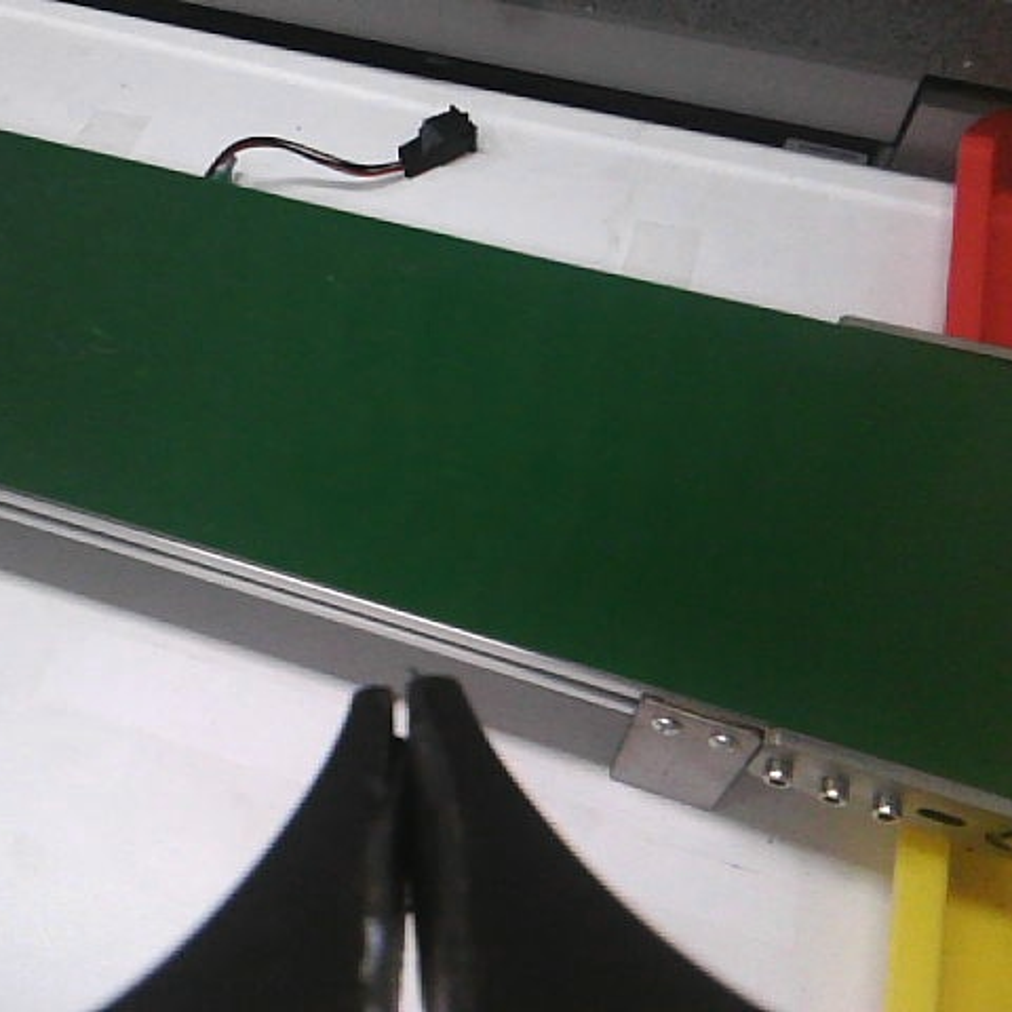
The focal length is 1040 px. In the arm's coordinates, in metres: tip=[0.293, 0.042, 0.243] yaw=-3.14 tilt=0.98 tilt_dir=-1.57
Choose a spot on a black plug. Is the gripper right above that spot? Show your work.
Black plug: pixel (443, 138)
Spot straight below the gripper: (432, 1010)
Gap right in the picture ≈ 0.017 m
Gap up in the picture ≈ 0.381 m
Picture right, in the arm's axes = (cos(yaw), sin(yaw)) = (cos(-3.14), sin(-3.14)) = (-1.000, -0.002)
Picture up, in the arm's axes = (-sin(yaw), cos(yaw)) = (0.002, -1.000)
Move = gap right × picture right + gap up × picture up = 0.017 × (-1.000, -0.002) + 0.381 × (0.002, -1.000) = (-0.016, -0.381) m
Goal = tip + move = (0.293, 0.042) + (-0.016, -0.381) = (0.277, -0.339) m
Distance to move = √((-0.016)² + (-0.381)²) = 0.381 m
Lined up (within 0.02 m)? 0.381 ≥ 0.02, so no
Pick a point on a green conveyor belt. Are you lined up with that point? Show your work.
Green conveyor belt: pixel (791, 521)
Spot straight below the gripper: (432, 1010)
Gap right in the picture ≈ 0.112 m
Gap up in the picture ≈ 0.131 m
Picture right, in the arm's axes = (cos(yaw), sin(yaw)) = (cos(-3.14), sin(-3.14)) = (-1.000, -0.002)
Picture up, in the arm's axes = (-sin(yaw), cos(yaw)) = (0.002, -1.000)
Move = gap right × picture right + gap up × picture up = 0.112 × (-1.000, -0.002) + 0.131 × (0.002, -1.000) = (-0.112, -0.131) m
Goal = tip + move = (0.293, 0.042) + (-0.112, -0.131) = (0.181, -0.089) m
Distance to move = √((-0.112)² + (-0.131)²) = 0.172 m
Lined up (within 0.02 m)? 0.172 ≥ 0.02, so no
